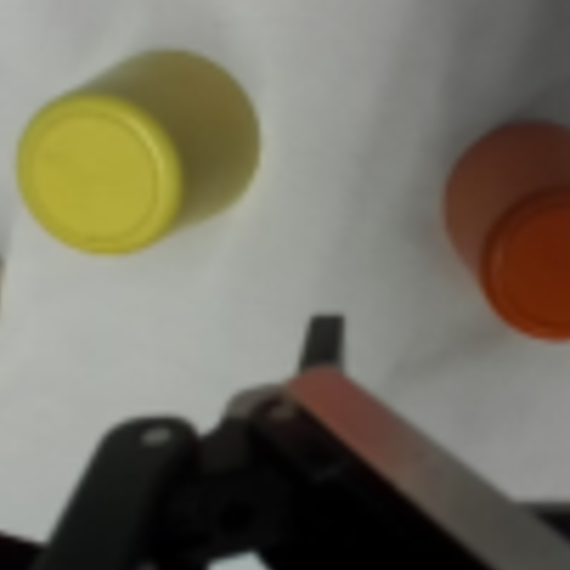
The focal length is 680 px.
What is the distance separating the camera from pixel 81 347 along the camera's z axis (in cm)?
36.2

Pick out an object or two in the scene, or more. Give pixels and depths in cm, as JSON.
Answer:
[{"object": "yellow cup", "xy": [132, 155], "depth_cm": 23.8}, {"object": "orange cup", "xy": [550, 228], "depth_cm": 21.4}]

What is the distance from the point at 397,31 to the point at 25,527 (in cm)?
32.7

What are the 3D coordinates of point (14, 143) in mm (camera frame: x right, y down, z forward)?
(-122, -66, 332)

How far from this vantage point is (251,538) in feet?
0.356

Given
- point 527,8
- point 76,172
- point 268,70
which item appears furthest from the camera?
point 268,70

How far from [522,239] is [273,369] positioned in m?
0.165

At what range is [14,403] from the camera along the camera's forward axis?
38.0 cm

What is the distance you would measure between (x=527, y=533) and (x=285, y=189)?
0.252 meters

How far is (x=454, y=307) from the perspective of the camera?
12.59 inches

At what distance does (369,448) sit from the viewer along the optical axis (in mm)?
94

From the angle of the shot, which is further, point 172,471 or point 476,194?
point 476,194

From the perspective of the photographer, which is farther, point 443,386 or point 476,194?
point 443,386

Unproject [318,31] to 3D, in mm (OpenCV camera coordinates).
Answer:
(15, -110, 289)

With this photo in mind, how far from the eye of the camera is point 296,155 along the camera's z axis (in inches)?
12.15

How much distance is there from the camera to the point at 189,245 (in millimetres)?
333

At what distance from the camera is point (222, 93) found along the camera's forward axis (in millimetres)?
287

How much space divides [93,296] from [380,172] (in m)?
0.154
